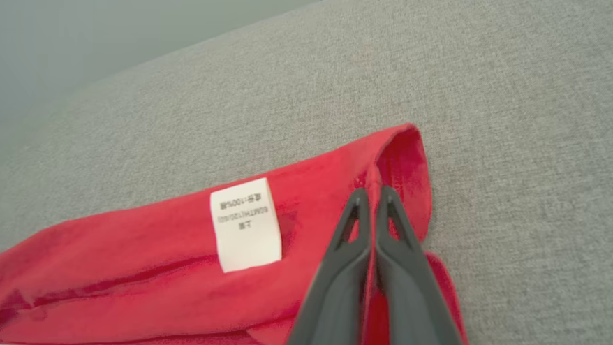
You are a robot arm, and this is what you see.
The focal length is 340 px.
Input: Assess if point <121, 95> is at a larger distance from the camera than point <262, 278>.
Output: yes
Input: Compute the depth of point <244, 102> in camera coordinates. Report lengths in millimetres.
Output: 247 mm
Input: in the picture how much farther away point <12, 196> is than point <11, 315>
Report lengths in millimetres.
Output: 112 mm
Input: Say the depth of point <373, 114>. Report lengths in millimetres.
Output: 187 mm
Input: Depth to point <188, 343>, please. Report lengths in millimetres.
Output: 150 mm
